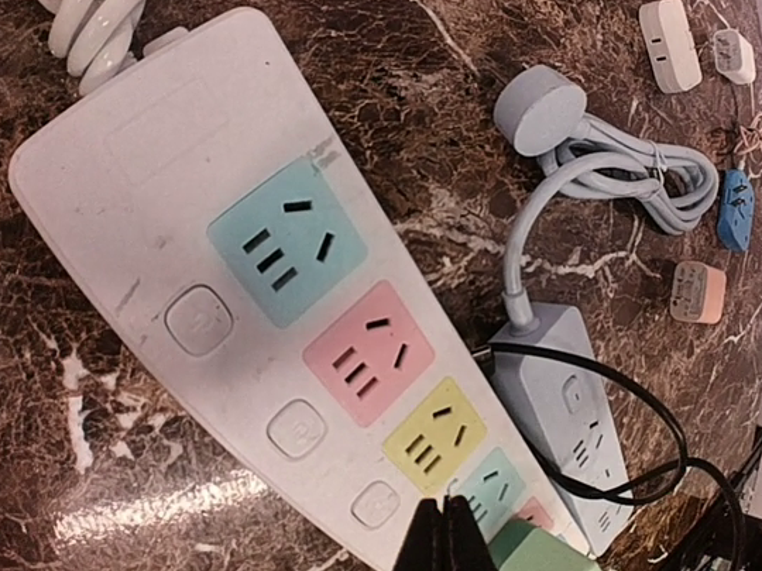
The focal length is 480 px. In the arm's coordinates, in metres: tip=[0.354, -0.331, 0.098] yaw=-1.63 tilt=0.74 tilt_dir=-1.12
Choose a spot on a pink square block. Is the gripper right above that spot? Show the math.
Pink square block: pixel (370, 355)
Going straight down, the gripper lands at: (333, 436)
Error right in the image ≈ 0.014 m
Error up in the image ≈ 0.023 m
Image right, in the arm's axes = (cos(yaw), sin(yaw)) = (cos(-1.63), sin(-1.63)) = (-0.059, -0.998)
Image up, in the arm's axes = (-sin(yaw), cos(yaw)) = (0.998, -0.059)
Move = error right · image right + error up · image up = 0.014 · (-0.059, -0.998) + 0.023 · (0.998, -0.059) = (0.022, -0.015) m
Target = tip + move = (0.354, -0.331) + (0.022, -0.015) = (0.376, -0.346) m
Length of the move = √(0.022² + (-0.015)²) = 0.027 m
Lined up (within 0.02 m)? 0.027 ≥ 0.02, so no
